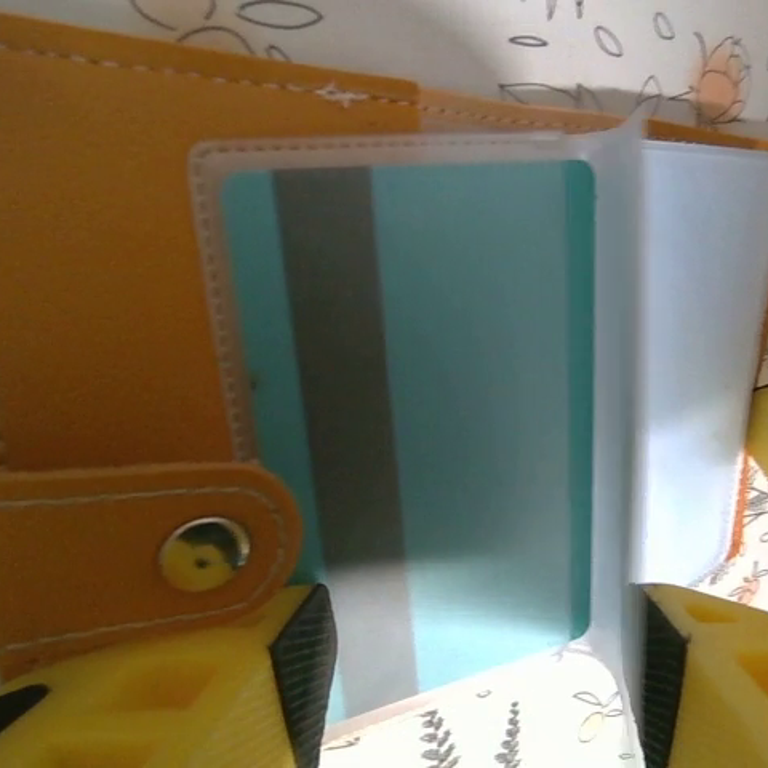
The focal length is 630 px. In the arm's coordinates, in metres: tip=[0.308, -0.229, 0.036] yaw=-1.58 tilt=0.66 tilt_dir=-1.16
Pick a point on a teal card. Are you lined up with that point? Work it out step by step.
Teal card: at (479, 400)
Where the gripper would land if it went straight down: (434, 578)
Gap right in the image ~ 0.008 m
Gap up in the image ~ 0.030 m
Image right, in the arm's axes = (cos(yaw), sin(yaw)) = (cos(-1.58), sin(-1.58)) = (-0.009, -1.000)
Image up, in the arm's axes = (-sin(yaw), cos(yaw)) = (1.000, -0.009)
Move = gap right * image right + gap up * image up = 0.008 * (-0.009, -1.000) + 0.030 * (1.000, -0.009) = (0.030, -0.008) m
New position = tip + move = (0.308, -0.229) + (0.030, -0.008) = (0.338, -0.237) m
Length of the move = sqrt(0.030**2 + (-0.008)**2) = 0.031 m
Lined up (within 0.02 m)? 0.031 >= 0.02, so no
